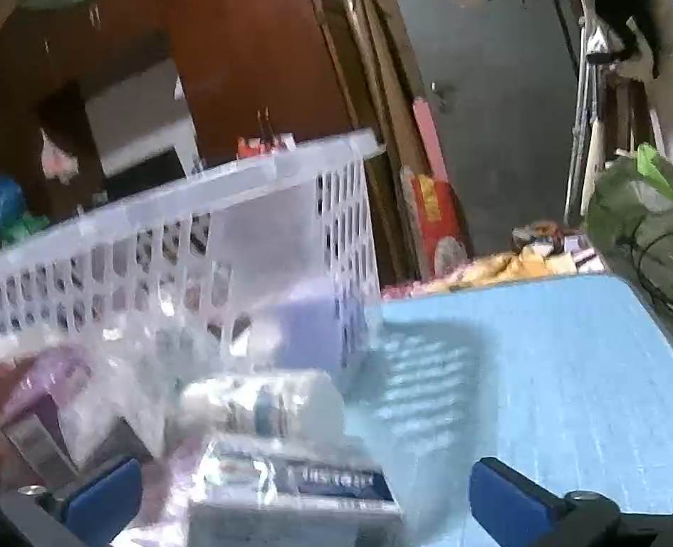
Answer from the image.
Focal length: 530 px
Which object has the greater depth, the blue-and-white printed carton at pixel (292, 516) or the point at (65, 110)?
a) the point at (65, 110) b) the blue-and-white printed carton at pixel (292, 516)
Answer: a) the point at (65, 110)
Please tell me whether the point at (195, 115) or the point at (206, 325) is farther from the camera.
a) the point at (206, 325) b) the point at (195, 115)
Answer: b) the point at (195, 115)
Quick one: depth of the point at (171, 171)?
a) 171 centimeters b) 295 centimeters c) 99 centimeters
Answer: b) 295 centimeters
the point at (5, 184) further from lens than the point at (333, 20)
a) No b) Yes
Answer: b) Yes
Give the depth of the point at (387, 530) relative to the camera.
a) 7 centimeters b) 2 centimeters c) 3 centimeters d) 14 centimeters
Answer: d) 14 centimeters
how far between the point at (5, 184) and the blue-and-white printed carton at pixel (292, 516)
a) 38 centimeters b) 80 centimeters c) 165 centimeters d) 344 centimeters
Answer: d) 344 centimeters
